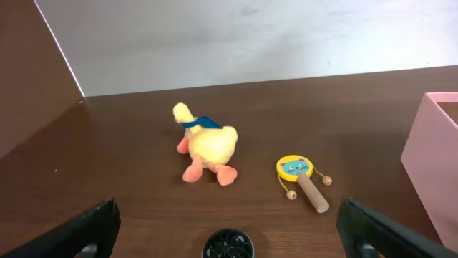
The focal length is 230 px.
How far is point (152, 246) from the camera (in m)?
0.269
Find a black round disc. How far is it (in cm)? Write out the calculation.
Position in the image: (230, 244)
Opposite edges: (205, 243), (252, 243)
Apparent span = 252 - 205 = 47 px
Real span ≈ 4.8 cm
Depth = focal length · real span / apparent span = 230 · 4.8 / 47 = 23.5 cm
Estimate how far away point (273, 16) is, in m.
0.531
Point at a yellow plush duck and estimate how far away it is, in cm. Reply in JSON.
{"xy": [209, 142], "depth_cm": 33.6}
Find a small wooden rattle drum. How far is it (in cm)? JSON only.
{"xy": [295, 167], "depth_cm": 32.6}
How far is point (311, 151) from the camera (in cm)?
36.6
